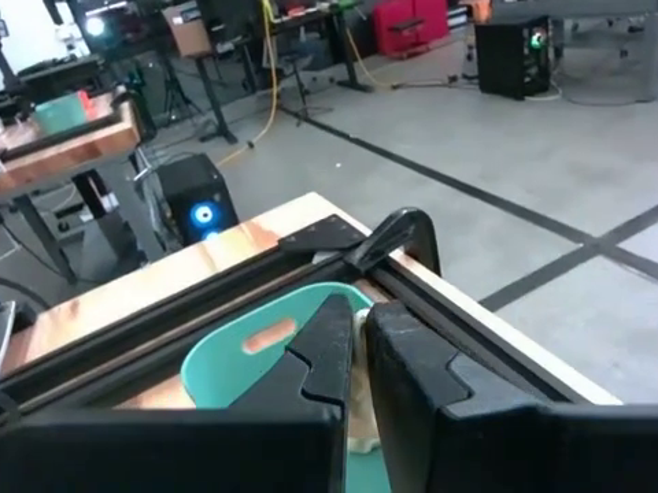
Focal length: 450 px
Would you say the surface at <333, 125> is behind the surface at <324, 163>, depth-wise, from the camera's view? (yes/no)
Yes.
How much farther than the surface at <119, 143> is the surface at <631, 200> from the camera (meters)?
~0.7 m.
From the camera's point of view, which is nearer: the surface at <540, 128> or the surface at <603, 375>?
The surface at <603, 375>.
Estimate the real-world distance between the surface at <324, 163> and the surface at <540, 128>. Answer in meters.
~1.4 m.
